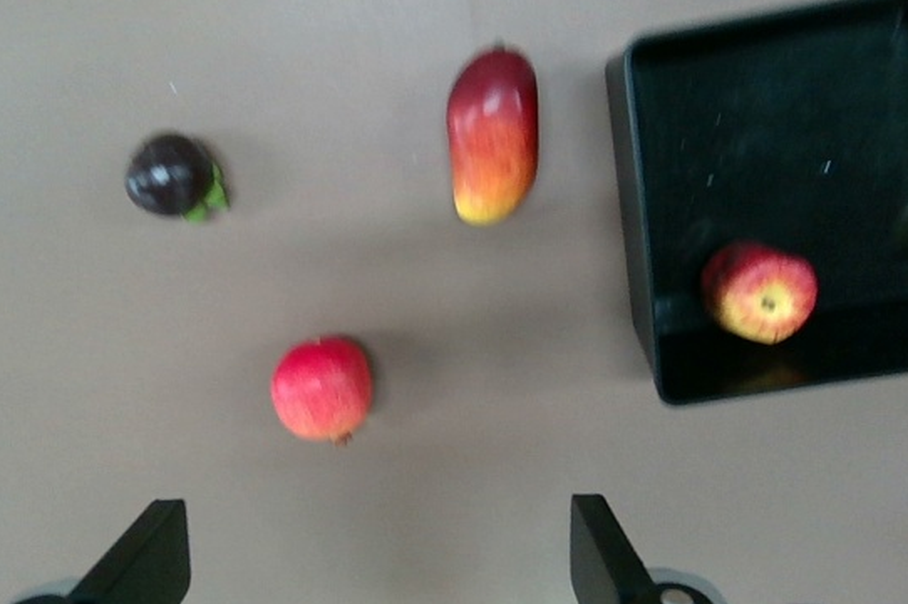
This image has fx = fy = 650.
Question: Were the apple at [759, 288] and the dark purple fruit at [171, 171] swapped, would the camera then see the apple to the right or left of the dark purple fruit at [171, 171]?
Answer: left

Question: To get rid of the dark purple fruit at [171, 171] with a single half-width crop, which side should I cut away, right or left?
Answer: left

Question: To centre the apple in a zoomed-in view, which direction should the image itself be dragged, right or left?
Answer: left

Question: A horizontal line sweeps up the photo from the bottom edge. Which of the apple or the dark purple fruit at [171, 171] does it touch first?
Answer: the apple

